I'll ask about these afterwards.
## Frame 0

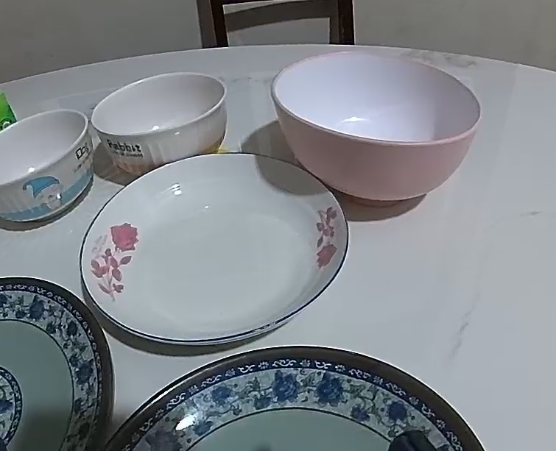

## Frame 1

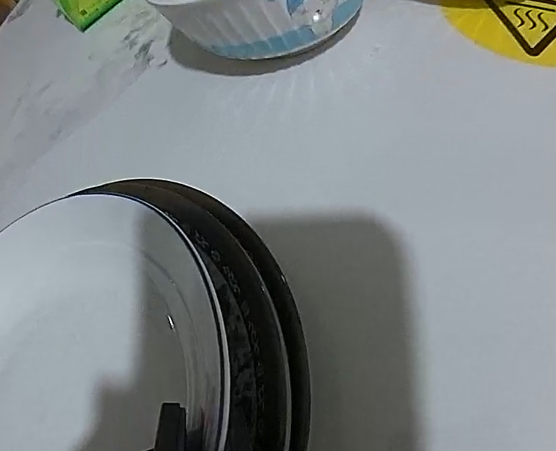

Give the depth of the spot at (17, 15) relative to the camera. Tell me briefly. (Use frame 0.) The spot at (17, 15) sits about 40.6 inches away.
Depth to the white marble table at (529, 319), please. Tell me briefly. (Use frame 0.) About 10.2 inches from the camera.
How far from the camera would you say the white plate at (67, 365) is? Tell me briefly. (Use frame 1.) The camera is 6.0 inches from the white plate at (67, 365).
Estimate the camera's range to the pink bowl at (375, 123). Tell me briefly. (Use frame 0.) I'd say 15.2 inches.
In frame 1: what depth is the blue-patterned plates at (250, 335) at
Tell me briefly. 4.8 inches from the camera.
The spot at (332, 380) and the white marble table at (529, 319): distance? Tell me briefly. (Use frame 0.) approx 5.8 inches
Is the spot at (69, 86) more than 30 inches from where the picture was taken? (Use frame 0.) No.
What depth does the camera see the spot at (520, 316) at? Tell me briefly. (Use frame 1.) Close to 5.1 inches.
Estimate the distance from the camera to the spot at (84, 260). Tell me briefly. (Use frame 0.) Maybe 10.6 inches.
